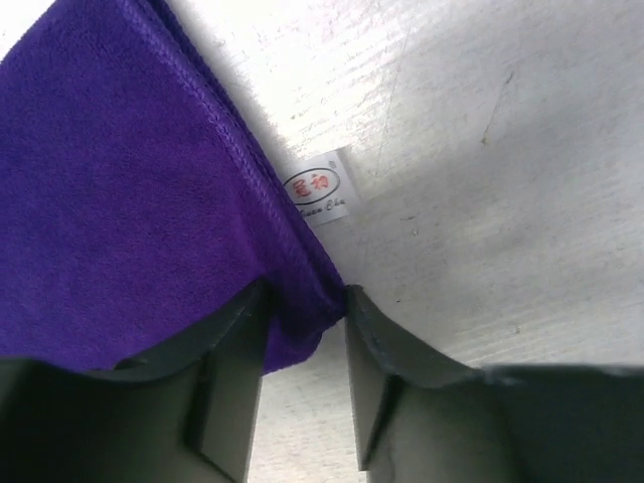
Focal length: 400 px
Q1. Need depth of the spot at pixel (572,323) from the camera.
[1] 281 mm
[2] 137 mm
A1. [2]

Q2. From where this photo was taken, how far away is the spot at pixel (641,158)?
[1] 162 mm
[2] 115 mm
A2. [2]

Q3. Which is nearer in depth, the spot at pixel (489,155) or the spot at pixel (89,302)?
[1] the spot at pixel (489,155)
[2] the spot at pixel (89,302)
A3. [1]

Q4. How far is the spot at pixel (373,294) from where the picture was taken?
[1] 151 mm
[2] 314 mm
A4. [1]

Q5. Tell me how far into the scene the spot at pixel (73,247) sits, measured from the camera.
[1] 109 mm
[2] 164 mm
[3] 72 mm
A5. [2]

